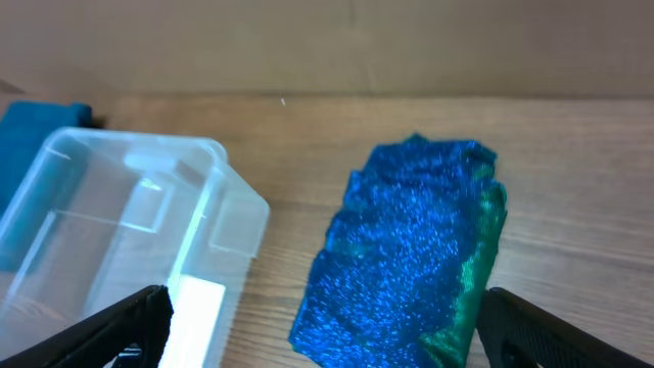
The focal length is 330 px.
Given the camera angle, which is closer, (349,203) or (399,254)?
(399,254)

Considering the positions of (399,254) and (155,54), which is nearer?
(399,254)

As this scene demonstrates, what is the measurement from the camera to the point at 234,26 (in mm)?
388

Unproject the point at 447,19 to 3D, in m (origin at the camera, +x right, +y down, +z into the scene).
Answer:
(0.115, -0.152, 0.309)

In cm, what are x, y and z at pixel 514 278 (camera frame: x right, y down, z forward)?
(17.8, 9.0, 30.8)

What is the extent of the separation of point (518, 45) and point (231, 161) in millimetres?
373

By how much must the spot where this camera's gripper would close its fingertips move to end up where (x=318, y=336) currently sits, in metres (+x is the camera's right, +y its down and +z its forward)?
(-0.005, 0.113, 0.223)

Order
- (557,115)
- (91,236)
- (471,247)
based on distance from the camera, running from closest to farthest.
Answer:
(471,247) → (557,115) → (91,236)

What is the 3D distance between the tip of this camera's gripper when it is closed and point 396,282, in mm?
203

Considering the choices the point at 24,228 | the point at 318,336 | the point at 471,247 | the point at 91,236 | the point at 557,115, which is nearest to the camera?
the point at 471,247

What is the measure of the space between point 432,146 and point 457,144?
24mm

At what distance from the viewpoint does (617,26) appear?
0.898 feet

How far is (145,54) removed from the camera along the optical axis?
1.610ft

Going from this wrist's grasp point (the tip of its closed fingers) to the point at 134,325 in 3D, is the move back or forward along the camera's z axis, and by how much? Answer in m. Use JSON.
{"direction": "back", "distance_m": 0.017}

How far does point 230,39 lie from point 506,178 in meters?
0.359

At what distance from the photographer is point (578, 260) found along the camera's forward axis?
0.297m

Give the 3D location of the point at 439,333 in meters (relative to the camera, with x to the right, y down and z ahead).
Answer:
(0.095, 0.125, 0.272)

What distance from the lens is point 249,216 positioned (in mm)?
418

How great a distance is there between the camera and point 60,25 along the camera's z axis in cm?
47.1

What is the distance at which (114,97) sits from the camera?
0.637 meters

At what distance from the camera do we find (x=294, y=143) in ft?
1.482

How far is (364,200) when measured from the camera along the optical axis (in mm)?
326

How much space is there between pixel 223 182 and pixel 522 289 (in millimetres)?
293

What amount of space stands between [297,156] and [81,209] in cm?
30.1

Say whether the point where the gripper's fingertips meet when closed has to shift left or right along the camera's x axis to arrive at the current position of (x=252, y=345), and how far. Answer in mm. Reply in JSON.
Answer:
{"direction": "left", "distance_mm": 79}

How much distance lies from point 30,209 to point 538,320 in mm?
509

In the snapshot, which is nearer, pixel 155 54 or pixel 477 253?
pixel 477 253
